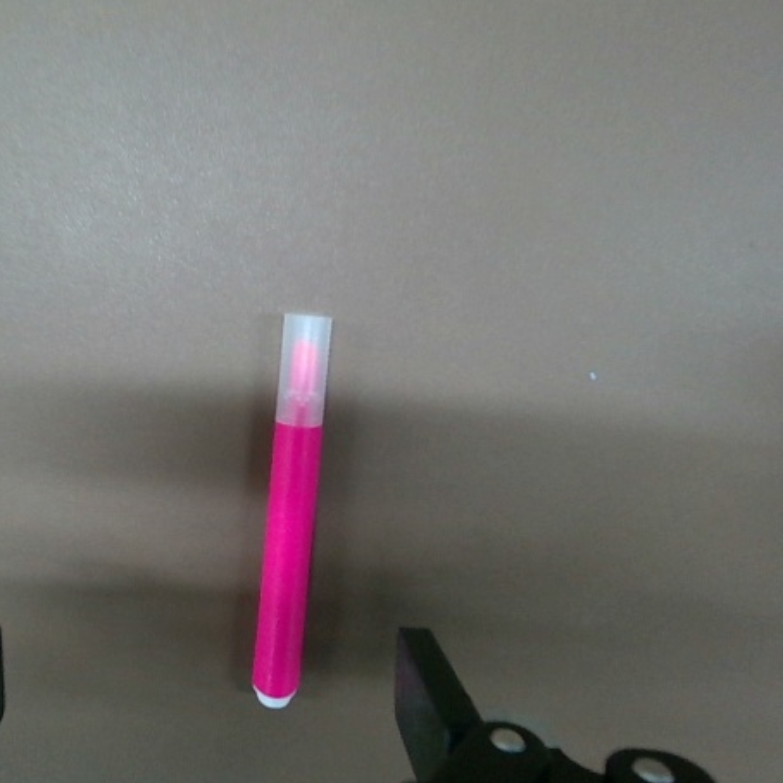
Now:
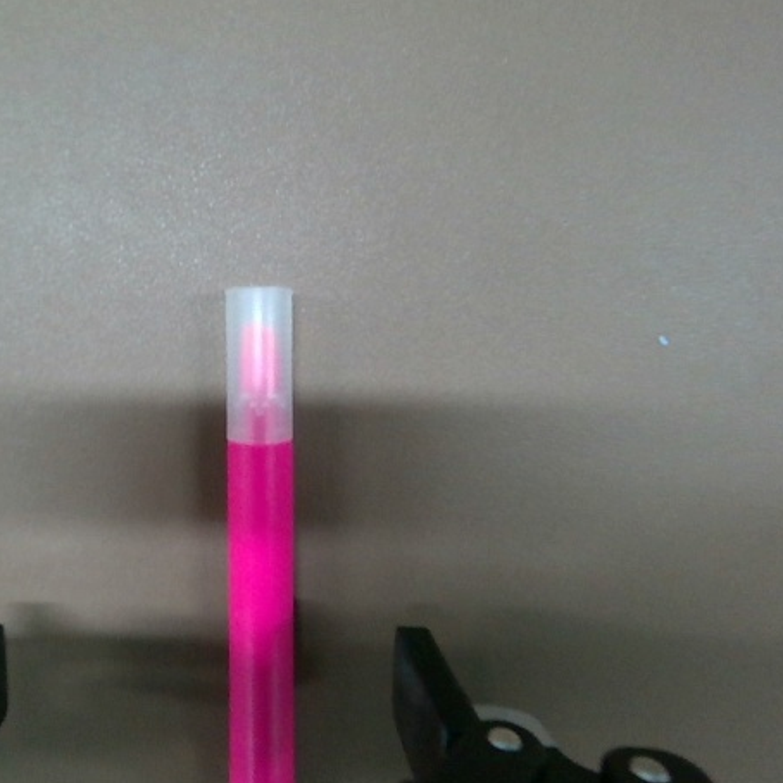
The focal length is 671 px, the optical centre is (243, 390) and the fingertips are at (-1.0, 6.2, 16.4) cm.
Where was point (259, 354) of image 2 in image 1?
[304, 365]
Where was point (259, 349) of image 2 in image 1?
[305, 361]
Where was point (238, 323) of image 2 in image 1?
[292, 341]
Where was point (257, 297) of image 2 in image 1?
[307, 322]
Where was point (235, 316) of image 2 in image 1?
[290, 335]
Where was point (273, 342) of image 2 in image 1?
[315, 356]
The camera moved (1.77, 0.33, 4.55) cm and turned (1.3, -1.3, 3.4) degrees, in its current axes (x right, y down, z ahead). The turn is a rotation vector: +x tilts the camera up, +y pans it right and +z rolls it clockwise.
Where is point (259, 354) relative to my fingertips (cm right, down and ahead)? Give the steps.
Match in image 1: (304, 365)
Lens distortion: small
With the camera's turn undone = (304, 365) rotated by (-1.3, 1.3, -3.4) degrees = (318, 376)
Parallax in x = 318 - 259 = 59 px
Pixels from centre = 318 - 243 = 75 px
Depth = (focal length × move right - pixels from centre × move ahead) / parallax = (671 × 1.77 - 75 × 4.55) / 59 = (1187.67 - 341.25) / 59 = 846.42 / 59 = 14.3 cm
Right of the camera = (x - centre x) × depth / focal length = (259 - 243) × 14.3 / 671 = 0.3 cm
Down from the camera = (y - centre y) × depth / focal length = (354 - 390) × 14.3 / 671 = -0.8 cm
From the fingertips = (right, down, depth) - fingertips = (0.3, -0.8, 14.3) - (-1.0, 6.2, 16.4) = (1.3, -7.0, -2.1) cm
Between the fingers? no
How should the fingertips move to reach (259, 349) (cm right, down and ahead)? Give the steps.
Match in image 1: (305, 361)
Lens distortion: small
With the camera's turn undone = (305, 361) rotated by (-1.3, 1.3, -3.4) degrees = (319, 372)
Parallax in x = 319 - 259 = 60 px
Pixels from centre = 319 - 243 = 76 px
Depth = (focal length × move right - pixels from centre × move ahead) / parallax = (671 × 1.77 - 76 × 4.55) / 60 = (1187.67 - 345.8) / 60 = 841.87 / 60 = 14.0 cm
Right of the camera = (x - centre x) × depth / focal length = (259 - 243) × 14.0 / 671 = 0.3 cm
Down from the camera = (y - centre y) × depth / focal length = (349 - 390) × 14.0 / 671 = -0.9 cm
From the fingertips = (right, down, depth) - fingertips = (0.3, -0.9, 14.0) - (-1.0, 6.2, 16.4) = (1.3, -7.1, -2.4) cm
Between the fingers? no
